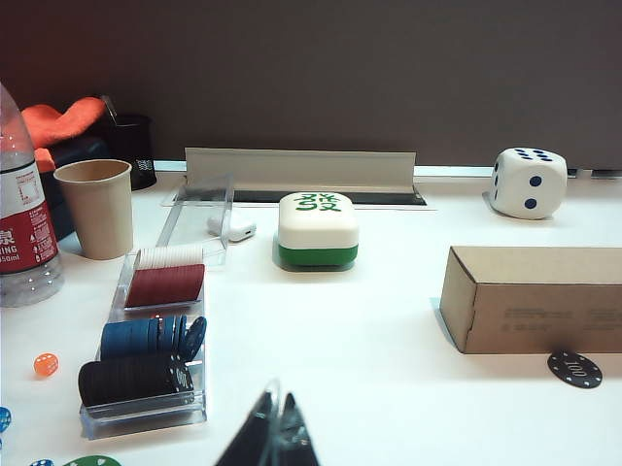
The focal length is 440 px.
What's the distance to the spot at pixel (9, 208) from the camera position? Give it in centimeters. Use a full sentence.
In camera coordinates, the spot at pixel (9, 208) has a depth of 36.0 cm.
Which one is closer to the lens, the tabletop seen at (388, 389) or the spot at pixel (563, 96), in this image? Use a full sentence.
For the tabletop seen at (388, 389) versus the spot at pixel (563, 96), closer to the camera is the tabletop seen at (388, 389).
Depth of the spot at pixel (206, 41) from the viewer? Give it in centimeters. Use a full sentence.
The spot at pixel (206, 41) is at a depth of 65.4 cm.
For this image, determine the depth of the spot at pixel (105, 142). Give it in centimeters. Answer in a sentence.
The distance between the camera and the spot at pixel (105, 142) comes out to 60.3 cm.
Distance of the spot at pixel (246, 226) from the lens? Give it in centimeters. Use a full sentence.
In camera coordinates, the spot at pixel (246, 226) has a depth of 52.6 cm.
How far from the camera would you say the spot at pixel (32, 118) is? Give it in centimeters. Use a full sentence.
The picture puts the spot at pixel (32, 118) at a depth of 61.5 cm.
What's the depth of the spot at pixel (100, 77) in this frame? Give it in centimeters. Use a full sentence.
From where the picture was taken, the spot at pixel (100, 77) is about 67.5 cm away.
